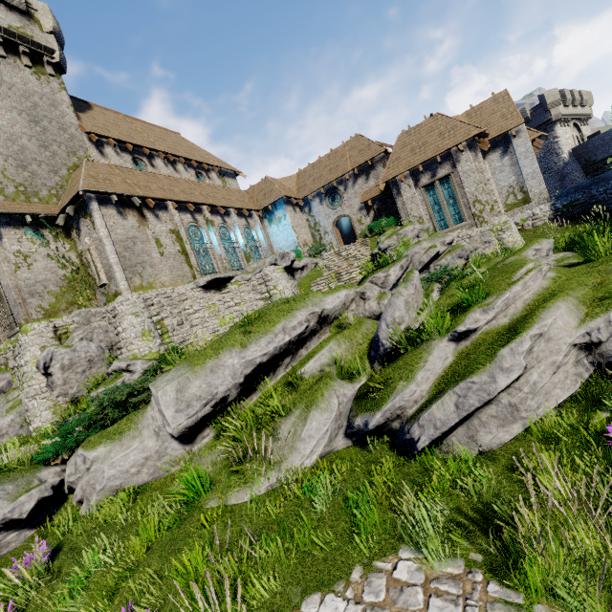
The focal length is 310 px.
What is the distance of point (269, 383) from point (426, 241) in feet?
40.7

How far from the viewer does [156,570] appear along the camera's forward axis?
200 inches

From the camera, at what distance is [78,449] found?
26.3 ft

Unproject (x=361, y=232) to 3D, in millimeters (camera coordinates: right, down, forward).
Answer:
(4822, -6305, 26375)

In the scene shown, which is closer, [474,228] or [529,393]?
[529,393]

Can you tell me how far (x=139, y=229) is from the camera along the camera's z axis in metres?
18.3

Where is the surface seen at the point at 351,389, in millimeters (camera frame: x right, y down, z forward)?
(1167, 2149, 7859)

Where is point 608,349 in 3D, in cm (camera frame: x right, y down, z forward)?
(547, 79, 553)

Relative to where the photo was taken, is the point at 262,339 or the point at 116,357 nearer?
the point at 262,339

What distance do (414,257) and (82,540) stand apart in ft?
54.0

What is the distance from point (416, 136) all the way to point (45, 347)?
2607 cm

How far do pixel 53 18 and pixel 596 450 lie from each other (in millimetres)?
32874

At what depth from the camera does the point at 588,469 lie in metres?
4.41

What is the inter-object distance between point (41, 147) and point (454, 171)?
84.9 feet

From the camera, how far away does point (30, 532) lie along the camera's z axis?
744 cm

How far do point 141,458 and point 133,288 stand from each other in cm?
1166

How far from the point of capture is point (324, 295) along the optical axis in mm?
10016

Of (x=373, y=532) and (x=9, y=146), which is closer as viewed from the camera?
(x=373, y=532)

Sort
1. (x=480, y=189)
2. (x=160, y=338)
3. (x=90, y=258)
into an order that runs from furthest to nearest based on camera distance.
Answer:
(x=480, y=189), (x=90, y=258), (x=160, y=338)

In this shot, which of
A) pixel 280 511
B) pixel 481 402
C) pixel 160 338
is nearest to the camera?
pixel 481 402

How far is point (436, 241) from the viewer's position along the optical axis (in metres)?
16.4

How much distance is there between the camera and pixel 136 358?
1494cm

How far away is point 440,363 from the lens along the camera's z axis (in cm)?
636
